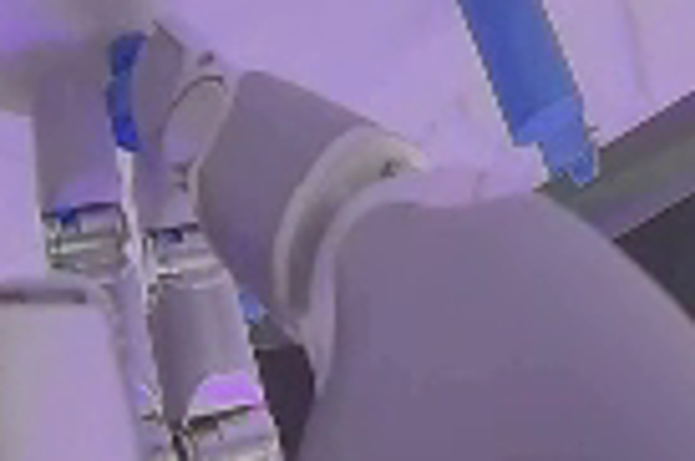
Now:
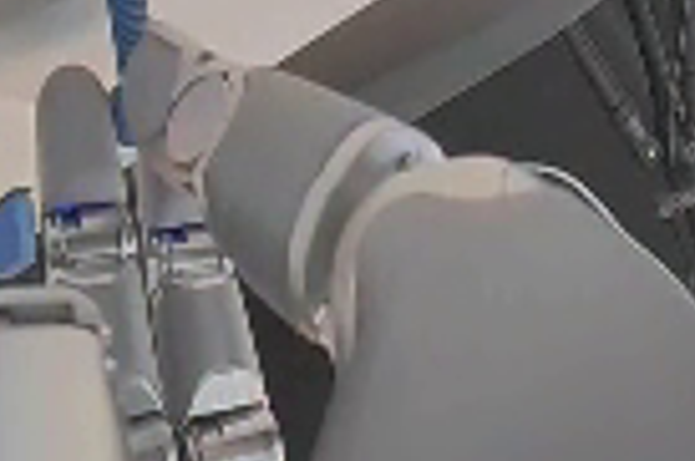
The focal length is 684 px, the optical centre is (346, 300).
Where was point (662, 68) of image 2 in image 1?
out of view
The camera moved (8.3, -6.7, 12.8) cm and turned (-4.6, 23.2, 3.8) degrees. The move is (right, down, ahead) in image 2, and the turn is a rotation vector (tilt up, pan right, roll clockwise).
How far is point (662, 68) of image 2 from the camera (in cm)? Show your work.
Same point in image 1: out of view, so can't triangulate
Depth by eye ~ 68.2 cm
